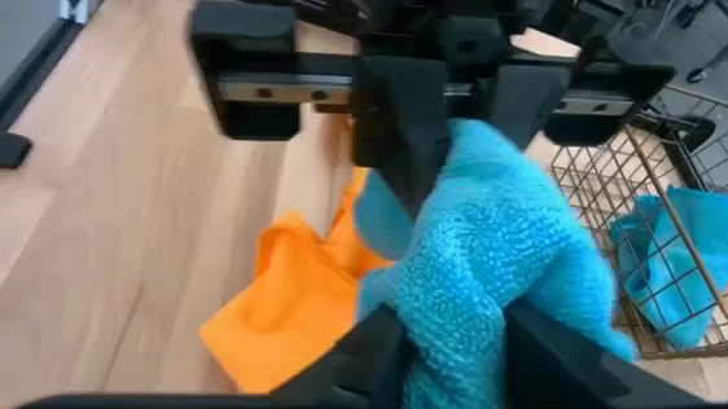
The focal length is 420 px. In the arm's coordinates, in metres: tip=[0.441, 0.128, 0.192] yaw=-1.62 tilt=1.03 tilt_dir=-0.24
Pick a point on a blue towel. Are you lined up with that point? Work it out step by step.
Blue towel: at (499, 246)
Spot straight below the gripper: (458, 307)
Offset right in the image: about -0.002 m
Offset up in the image: about 0.000 m
Image right, in the arm's axes = (cos(yaw), sin(yaw)) = (cos(-1.62), sin(-1.62)) = (-0.049, -0.999)
Image up, in the arm's axes = (-sin(yaw), cos(yaw)) = (0.999, -0.049)
Move = offset right * image right + offset up * image up = -0.002 * (-0.049, -0.999) + 0.000 * (0.999, -0.049) = (0.000, 0.002) m
Goal = tip + move = (0.441, 0.128) + (0.000, 0.002) = (0.441, 0.130) m
Length of the move = sqrt(0.000^2 + 0.002^2) = 0.002 m
Lined up (within 0.02 m)? 0.002 < 0.02, so yes
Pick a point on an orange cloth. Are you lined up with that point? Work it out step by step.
Orange cloth: at (280, 324)
Spot straight below the gripper: (458, 307)
Offset right in the image: about -0.048 m
Offset up in the image: about 0.055 m (measured in the arm's xy plane; from this camera angle, the point appears below the landing spot)
Image right, in the arm's axes = (cos(yaw), sin(yaw)) = (cos(-1.62), sin(-1.62)) = (-0.049, -0.999)
Image up, in the arm's axes = (-sin(yaw), cos(yaw)) = (0.999, -0.049)
Move = offset right * image right + offset up * image up = -0.048 * (-0.049, -0.999) + 0.055 * (0.999, -0.049) = (0.057, 0.045) m
Goal = tip + move = (0.441, 0.128) + (0.057, 0.045) = (0.498, 0.173) m
Length of the move = sqrt(0.057^2 + 0.045^2) = 0.073 m
Lined up (within 0.02 m)? 0.073 >= 0.02, so no
